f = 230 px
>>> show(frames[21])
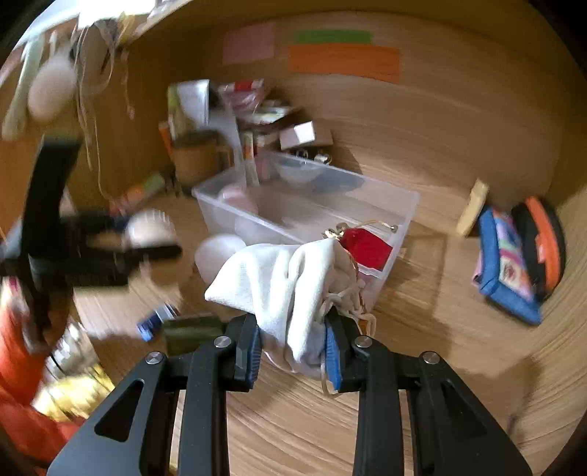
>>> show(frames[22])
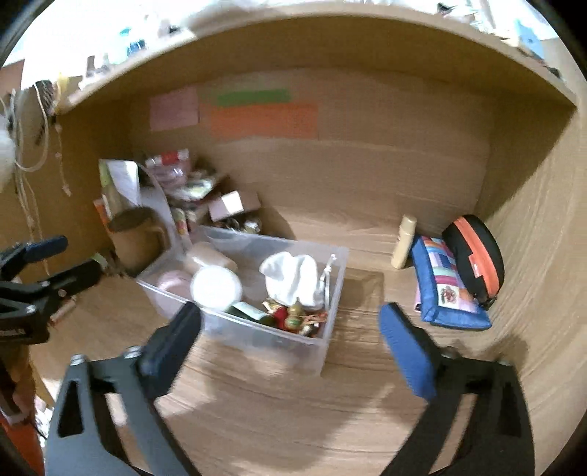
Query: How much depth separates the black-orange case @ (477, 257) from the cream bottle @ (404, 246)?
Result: Along the optical axis, the cream bottle @ (404, 246) is offset behind the black-orange case @ (477, 257) by 5 inches.
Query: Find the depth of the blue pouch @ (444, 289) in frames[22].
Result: From where the picture was taken, the blue pouch @ (444, 289) in frames[22] is about 10 inches away.
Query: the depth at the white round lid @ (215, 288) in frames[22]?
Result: Relative to the camera, the white round lid @ (215, 288) in frames[22] sits at a depth of 11 inches.
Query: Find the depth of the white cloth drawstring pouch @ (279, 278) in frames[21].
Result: The depth at the white cloth drawstring pouch @ (279, 278) in frames[21] is 4 inches.
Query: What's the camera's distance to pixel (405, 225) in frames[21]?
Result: The distance between the lens and pixel (405, 225) in frames[21] is 8 inches.
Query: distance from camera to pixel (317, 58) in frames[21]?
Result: From the lens, pixel (317, 58) in frames[21] is about 12 inches away.
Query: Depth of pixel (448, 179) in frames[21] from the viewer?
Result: Pixel (448, 179) in frames[21] is at a depth of 12 inches.
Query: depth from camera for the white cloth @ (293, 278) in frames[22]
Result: The camera sees the white cloth @ (293, 278) in frames[22] at a depth of 11 inches.
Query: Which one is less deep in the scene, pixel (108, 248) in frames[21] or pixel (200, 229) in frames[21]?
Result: For pixel (108, 248) in frames[21] versus pixel (200, 229) in frames[21], closer to the camera is pixel (108, 248) in frames[21].
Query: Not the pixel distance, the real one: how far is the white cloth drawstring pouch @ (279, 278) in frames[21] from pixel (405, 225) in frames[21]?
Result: Pixel (405, 225) in frames[21] lies at a distance from the white cloth drawstring pouch @ (279, 278) in frames[21] of about 7 inches.
